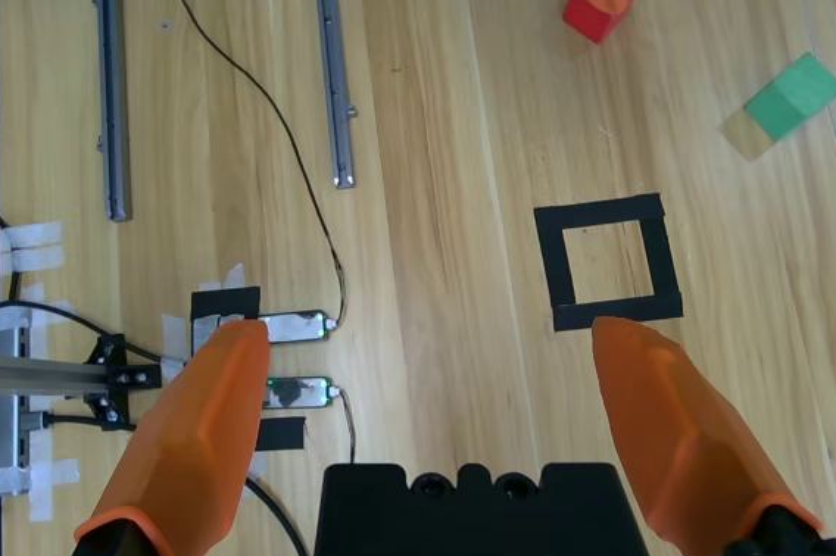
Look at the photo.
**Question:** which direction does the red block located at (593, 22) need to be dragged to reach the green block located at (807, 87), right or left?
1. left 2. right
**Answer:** 2

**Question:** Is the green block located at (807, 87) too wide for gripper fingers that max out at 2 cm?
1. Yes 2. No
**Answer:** 1

